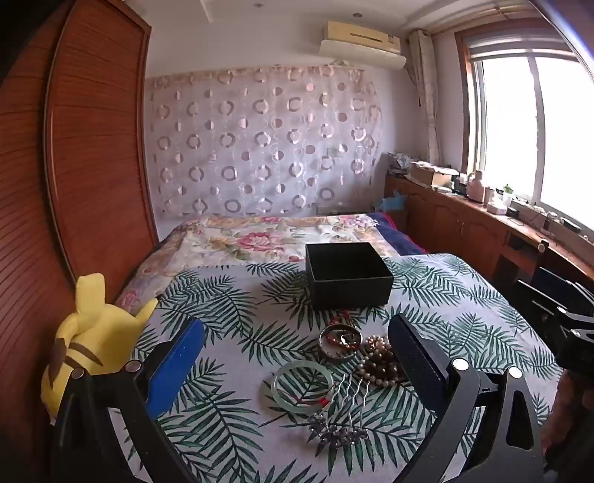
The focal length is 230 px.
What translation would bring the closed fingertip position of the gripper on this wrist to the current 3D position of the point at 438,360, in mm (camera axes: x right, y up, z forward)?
(53, -5, -64)

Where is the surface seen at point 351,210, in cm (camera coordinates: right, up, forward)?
(56.1, 43.4, 230.2)

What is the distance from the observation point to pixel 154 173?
1.84m

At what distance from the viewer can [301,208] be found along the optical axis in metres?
2.27

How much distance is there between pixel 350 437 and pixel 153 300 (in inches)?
28.97

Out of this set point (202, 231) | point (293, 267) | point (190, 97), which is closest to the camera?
point (293, 267)

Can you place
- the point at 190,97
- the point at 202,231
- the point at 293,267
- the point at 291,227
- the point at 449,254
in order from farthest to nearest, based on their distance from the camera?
the point at 190,97, the point at 291,227, the point at 202,231, the point at 449,254, the point at 293,267

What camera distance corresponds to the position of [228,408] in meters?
0.20

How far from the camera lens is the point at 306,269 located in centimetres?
40.3

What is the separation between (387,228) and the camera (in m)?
1.40

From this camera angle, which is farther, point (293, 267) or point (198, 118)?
point (198, 118)

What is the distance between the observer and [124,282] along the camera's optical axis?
33.39 inches

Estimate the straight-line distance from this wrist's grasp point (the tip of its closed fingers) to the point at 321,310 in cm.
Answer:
22.8

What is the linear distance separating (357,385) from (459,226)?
5.145ft

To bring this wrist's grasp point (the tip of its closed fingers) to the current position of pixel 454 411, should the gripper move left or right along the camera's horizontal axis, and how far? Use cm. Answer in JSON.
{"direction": "right", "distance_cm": 4.5}

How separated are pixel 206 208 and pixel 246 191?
437mm

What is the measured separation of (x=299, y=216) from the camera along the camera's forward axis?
2297 millimetres

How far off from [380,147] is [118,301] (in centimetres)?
245.4

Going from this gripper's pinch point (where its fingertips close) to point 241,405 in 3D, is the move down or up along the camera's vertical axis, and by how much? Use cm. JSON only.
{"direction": "down", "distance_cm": 13.2}

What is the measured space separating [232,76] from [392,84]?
1615 mm

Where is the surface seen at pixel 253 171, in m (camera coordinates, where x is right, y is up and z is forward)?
(-0.406, 0.761, 2.033)

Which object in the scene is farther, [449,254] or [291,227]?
[291,227]

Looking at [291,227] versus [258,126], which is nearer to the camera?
[291,227]

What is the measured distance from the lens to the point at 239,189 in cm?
208.1

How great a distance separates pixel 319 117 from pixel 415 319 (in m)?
2.08

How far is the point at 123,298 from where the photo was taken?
677 mm

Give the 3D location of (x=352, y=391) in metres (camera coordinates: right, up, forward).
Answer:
(0.063, -0.159, 0.221)
